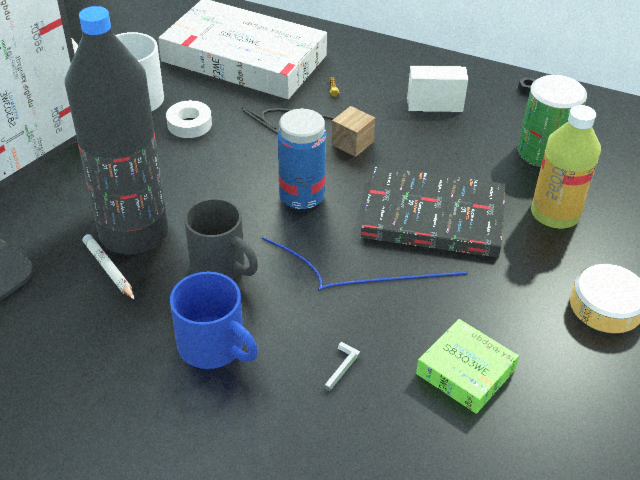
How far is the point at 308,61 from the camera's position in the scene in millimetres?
1368

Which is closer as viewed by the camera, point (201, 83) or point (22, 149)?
point (22, 149)

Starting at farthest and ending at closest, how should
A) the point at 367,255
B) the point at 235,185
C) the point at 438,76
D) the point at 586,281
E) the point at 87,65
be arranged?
the point at 438,76 → the point at 235,185 → the point at 367,255 → the point at 586,281 → the point at 87,65

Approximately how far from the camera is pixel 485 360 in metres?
0.965

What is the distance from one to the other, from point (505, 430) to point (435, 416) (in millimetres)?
74

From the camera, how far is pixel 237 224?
3.401ft

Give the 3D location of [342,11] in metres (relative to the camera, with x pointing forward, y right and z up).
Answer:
(1.724, 0.044, 0.443)

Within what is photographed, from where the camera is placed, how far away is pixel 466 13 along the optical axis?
1.619 m

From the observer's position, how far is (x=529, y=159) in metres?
1.236

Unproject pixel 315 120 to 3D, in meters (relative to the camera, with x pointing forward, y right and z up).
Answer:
(1.102, -0.006, 0.148)

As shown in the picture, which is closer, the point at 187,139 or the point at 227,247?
the point at 227,247

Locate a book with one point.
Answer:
(435, 211)

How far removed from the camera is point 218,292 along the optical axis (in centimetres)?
100.2

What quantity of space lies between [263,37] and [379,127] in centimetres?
24.7

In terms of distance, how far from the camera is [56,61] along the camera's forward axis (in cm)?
105.5

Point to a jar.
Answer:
(301,158)

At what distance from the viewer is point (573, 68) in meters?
1.605

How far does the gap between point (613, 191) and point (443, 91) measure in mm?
282

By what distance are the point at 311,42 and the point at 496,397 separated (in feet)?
2.176
